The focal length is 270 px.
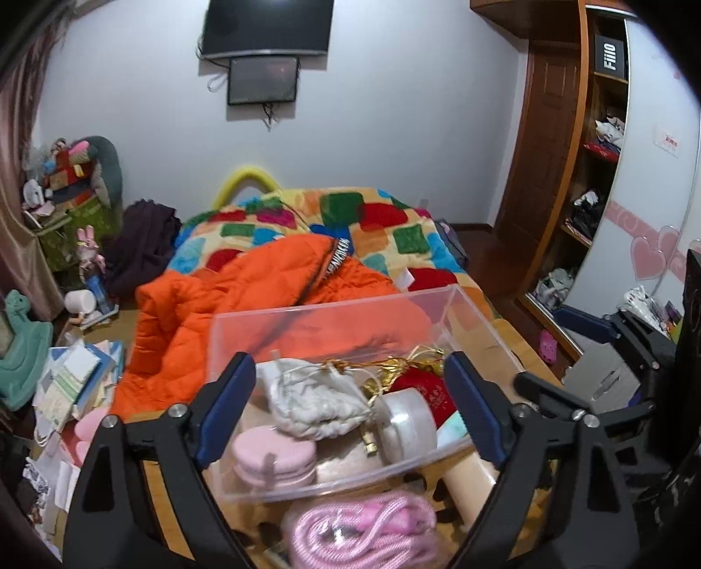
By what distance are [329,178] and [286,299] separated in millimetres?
1543

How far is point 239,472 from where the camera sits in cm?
14.0

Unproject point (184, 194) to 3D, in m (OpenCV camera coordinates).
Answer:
(-1.044, -0.552, 1.394)

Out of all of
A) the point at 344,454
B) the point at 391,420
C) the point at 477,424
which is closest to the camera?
the point at 477,424

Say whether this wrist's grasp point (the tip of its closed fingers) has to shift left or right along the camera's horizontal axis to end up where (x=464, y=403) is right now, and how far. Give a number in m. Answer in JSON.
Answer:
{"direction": "right", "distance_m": 0.044}

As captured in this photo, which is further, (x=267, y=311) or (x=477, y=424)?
(x=267, y=311)

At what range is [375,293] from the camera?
423 mm

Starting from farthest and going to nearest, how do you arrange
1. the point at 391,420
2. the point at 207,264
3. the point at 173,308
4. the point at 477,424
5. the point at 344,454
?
1. the point at 207,264
2. the point at 173,308
3. the point at 344,454
4. the point at 391,420
5. the point at 477,424

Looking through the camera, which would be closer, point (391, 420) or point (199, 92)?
point (391, 420)

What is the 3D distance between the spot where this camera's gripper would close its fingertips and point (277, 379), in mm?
80

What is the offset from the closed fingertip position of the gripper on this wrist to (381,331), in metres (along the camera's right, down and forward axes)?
(0.033, 0.018, 0.153)

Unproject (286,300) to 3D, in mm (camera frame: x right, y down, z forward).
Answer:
(-80, 22, 331)

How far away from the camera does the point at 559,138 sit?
4.491ft

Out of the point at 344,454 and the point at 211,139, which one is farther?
the point at 211,139

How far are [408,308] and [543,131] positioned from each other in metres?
2.290

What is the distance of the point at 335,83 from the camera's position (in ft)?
4.282

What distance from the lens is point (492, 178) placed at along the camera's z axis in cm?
210.4

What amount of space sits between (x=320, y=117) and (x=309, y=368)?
1634mm

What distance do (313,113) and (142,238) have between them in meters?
1.222

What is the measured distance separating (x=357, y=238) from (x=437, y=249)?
0.246m

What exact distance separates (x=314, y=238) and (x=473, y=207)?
2268 millimetres

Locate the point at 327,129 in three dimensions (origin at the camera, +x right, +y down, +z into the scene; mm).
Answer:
(-149, -957, 1482)

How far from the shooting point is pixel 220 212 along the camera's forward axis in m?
0.901

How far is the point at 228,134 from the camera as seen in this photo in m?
1.292

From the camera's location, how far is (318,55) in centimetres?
115.8

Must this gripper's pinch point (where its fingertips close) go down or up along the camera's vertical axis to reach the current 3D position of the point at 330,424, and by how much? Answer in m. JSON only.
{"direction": "down", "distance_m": 0.071}

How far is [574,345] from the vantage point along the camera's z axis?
1058mm
